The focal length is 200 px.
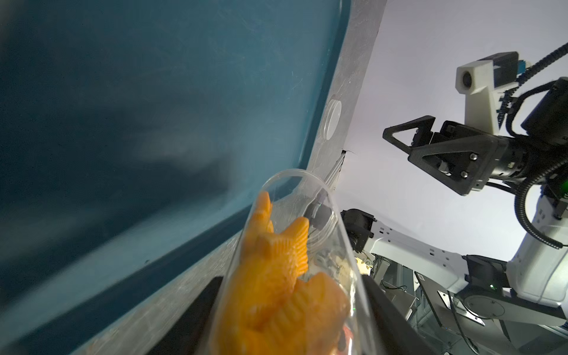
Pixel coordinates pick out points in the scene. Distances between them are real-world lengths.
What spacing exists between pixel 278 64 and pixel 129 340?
18.8 cm

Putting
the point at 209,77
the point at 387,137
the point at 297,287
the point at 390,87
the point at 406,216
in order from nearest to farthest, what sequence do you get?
the point at 297,287 → the point at 209,77 → the point at 387,137 → the point at 390,87 → the point at 406,216

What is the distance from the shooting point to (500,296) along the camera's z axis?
1.143 feet

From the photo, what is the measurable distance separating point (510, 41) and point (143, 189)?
2.391ft

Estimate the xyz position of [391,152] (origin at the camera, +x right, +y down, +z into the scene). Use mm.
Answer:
(353, -70, 671)

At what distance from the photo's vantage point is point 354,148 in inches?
28.37

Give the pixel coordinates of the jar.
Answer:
(295,245)

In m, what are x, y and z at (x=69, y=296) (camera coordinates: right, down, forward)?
(-0.084, 0.044, 0.077)

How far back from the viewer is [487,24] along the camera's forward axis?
0.451m

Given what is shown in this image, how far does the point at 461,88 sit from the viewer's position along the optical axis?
0.244 metres

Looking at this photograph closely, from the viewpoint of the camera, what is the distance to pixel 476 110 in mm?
245

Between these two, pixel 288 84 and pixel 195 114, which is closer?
pixel 195 114

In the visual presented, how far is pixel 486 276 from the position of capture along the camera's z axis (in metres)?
0.375

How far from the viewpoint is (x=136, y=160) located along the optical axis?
0.081 m

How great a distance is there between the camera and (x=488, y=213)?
611 millimetres

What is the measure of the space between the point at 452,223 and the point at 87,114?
892 millimetres

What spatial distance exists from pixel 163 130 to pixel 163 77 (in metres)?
0.020

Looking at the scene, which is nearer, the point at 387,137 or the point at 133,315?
the point at 133,315
